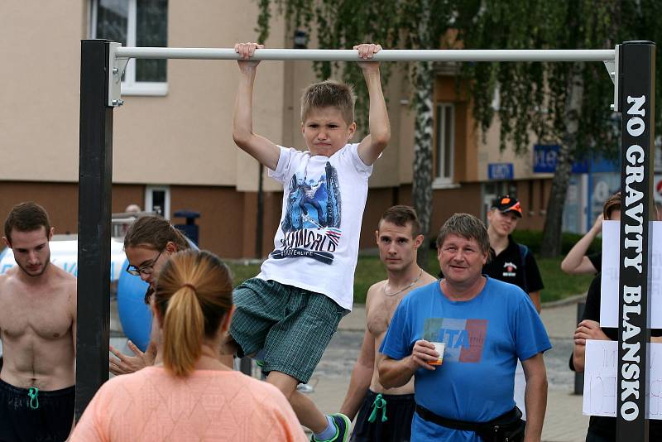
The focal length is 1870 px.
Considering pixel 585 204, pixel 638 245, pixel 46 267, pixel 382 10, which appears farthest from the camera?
pixel 585 204

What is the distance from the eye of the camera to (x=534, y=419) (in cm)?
841

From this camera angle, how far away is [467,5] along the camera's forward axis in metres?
31.6

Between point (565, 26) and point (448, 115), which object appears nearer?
point (565, 26)

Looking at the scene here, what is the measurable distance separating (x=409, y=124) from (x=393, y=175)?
172 centimetres

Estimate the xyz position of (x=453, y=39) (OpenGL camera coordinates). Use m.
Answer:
(2.42, 3.60, -37.09)

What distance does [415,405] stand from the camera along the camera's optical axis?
8.79 metres

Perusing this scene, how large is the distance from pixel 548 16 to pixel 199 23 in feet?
28.9

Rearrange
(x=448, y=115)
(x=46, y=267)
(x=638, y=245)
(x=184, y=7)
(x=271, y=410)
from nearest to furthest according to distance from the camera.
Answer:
(x=271, y=410)
(x=638, y=245)
(x=46, y=267)
(x=184, y=7)
(x=448, y=115)

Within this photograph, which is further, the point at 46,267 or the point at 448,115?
the point at 448,115

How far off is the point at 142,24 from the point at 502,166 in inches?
703

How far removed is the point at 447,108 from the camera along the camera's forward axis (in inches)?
1902

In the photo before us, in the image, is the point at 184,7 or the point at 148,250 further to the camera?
the point at 184,7

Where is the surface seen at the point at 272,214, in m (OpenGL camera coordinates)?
(-1.12, 0.12, -35.91)

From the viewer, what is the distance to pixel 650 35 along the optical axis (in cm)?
3410

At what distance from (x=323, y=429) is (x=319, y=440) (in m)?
0.12

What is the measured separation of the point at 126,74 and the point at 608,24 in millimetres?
9554

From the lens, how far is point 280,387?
7986 millimetres

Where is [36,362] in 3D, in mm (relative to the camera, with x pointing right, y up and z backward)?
(-1620, -777, -10296)

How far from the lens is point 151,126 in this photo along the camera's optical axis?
118ft

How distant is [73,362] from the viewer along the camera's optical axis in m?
10.4

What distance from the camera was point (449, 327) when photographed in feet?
27.9

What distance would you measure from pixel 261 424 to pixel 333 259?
3.15 meters
